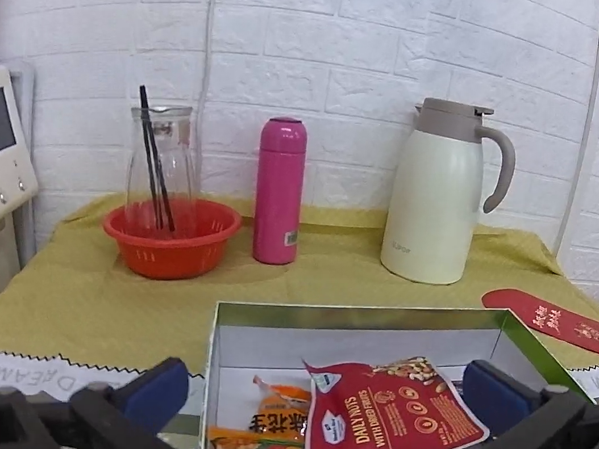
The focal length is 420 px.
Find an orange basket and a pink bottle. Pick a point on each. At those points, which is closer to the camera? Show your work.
Orange basket: at (150, 257), depth ≈ 47.6 cm
Pink bottle: at (283, 139), depth ≈ 53.4 cm
Depths: 47.6 < 53.4
Closer: orange basket
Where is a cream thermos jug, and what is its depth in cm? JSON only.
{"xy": [435, 206], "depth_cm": 56.9}
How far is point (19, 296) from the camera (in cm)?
40.3
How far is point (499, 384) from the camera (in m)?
0.116
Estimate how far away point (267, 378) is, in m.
0.364
